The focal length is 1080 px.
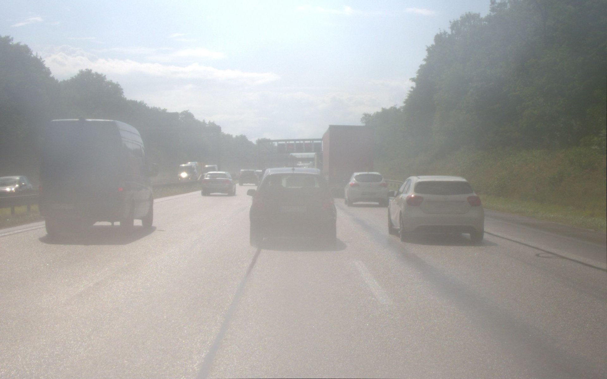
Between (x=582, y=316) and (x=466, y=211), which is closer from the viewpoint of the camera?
(x=582, y=316)

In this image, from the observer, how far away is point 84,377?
7892 millimetres

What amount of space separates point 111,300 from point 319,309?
245cm

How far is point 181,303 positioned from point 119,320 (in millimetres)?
1399

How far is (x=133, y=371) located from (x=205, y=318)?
297cm

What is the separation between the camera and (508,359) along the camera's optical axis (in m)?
8.97

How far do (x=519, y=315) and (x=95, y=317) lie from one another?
447cm

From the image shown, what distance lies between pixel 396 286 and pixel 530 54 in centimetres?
5588

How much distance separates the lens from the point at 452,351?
9.19m

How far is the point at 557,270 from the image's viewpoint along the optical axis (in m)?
16.8

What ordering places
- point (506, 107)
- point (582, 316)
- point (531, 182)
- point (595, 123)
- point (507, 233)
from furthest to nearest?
point (506, 107), point (595, 123), point (531, 182), point (507, 233), point (582, 316)

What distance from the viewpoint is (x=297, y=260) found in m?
18.2

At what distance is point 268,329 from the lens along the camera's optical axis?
10.6 metres

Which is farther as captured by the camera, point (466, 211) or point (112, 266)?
point (466, 211)

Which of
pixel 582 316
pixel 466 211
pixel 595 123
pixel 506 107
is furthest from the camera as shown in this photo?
pixel 506 107

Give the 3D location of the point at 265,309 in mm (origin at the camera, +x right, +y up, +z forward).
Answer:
(-389, -1347, 11795)

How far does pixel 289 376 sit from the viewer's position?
802cm

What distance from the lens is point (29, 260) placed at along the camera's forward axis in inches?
701

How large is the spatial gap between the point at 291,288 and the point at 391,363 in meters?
5.55

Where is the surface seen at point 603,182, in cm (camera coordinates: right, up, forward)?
(1203, 11, 4319)

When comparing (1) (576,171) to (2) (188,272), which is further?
(1) (576,171)

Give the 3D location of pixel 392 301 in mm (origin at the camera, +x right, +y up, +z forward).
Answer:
(1064, -1340, 12611)

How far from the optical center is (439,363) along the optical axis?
8.60 meters
